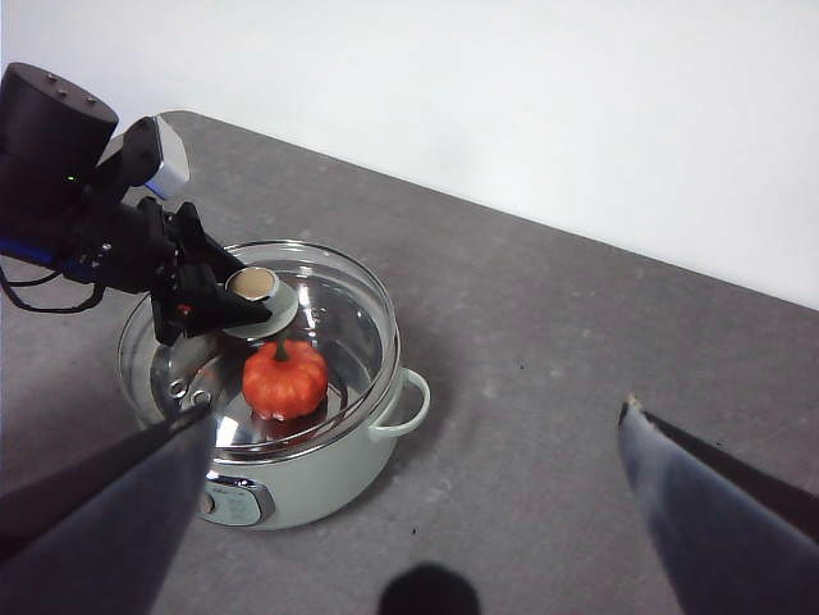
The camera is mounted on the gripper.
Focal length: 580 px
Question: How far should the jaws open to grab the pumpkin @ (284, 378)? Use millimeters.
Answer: 80 mm

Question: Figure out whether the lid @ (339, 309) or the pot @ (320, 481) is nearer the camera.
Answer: the pot

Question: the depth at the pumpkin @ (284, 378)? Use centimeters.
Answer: 53.8 cm

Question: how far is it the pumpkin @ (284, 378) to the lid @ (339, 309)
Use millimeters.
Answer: 95 mm

